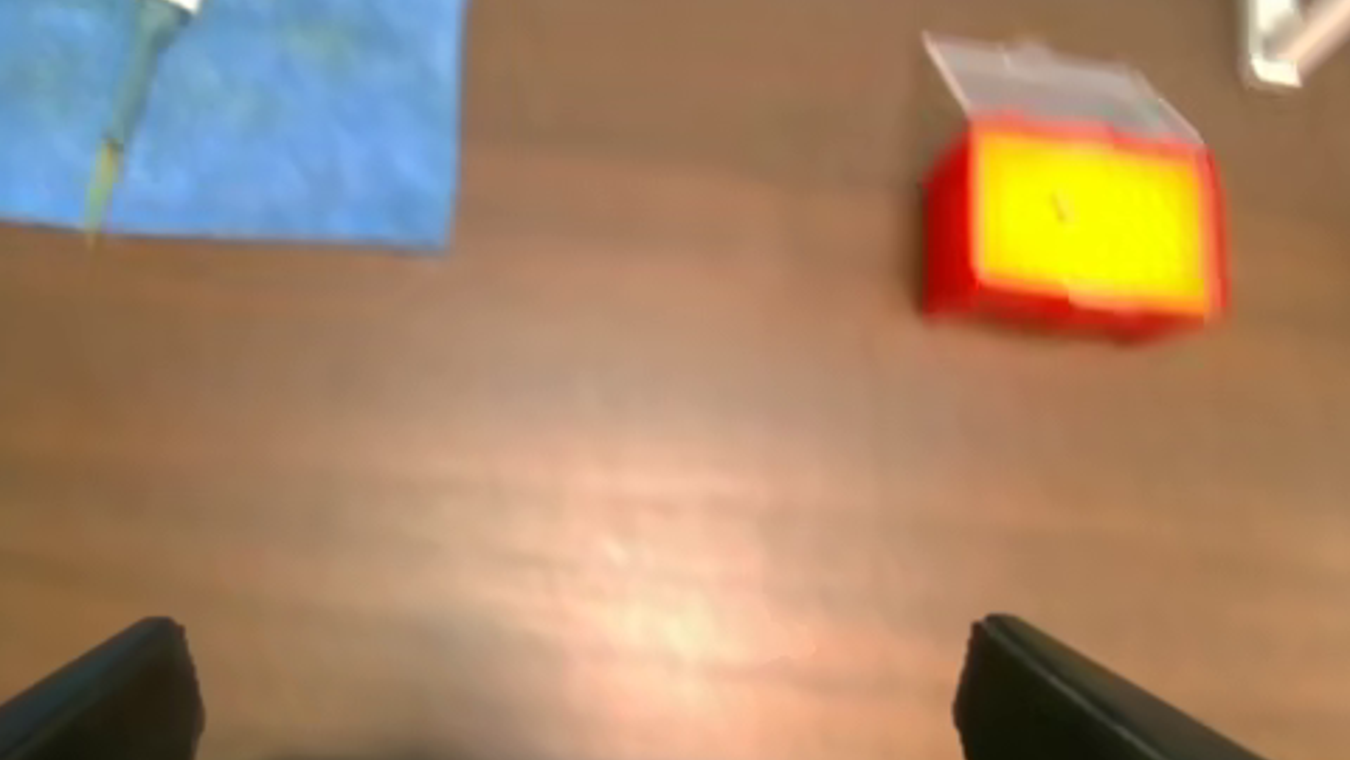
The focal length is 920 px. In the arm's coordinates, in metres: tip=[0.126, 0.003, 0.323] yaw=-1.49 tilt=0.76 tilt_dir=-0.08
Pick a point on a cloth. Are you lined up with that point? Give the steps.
Cloth: pixel (296, 85)
Where the gripper would land if lowered vertically: (487, 615)
Error right in the image: about -0.112 m
Error up in the image: about 0.258 m
Image right, in the arm's axes = (cos(yaw), sin(yaw)) = (cos(-1.49), sin(-1.49)) = (0.081, -0.997)
Image up, in the arm's axes = (-sin(yaw), cos(yaw)) = (0.997, 0.081)
Move = error right * image right + error up * image up = -0.112 * (0.081, -0.997) + 0.258 * (0.997, 0.081) = (0.248, 0.133) m
Goal = tip + move = (0.126, 0.003) + (0.248, 0.133) = (0.374, 0.136) m
Length of the move = sqrt(0.248^2 + 0.133^2) = 0.281 m
Lined up (within 0.02 m)? 0.281 >= 0.02, so no
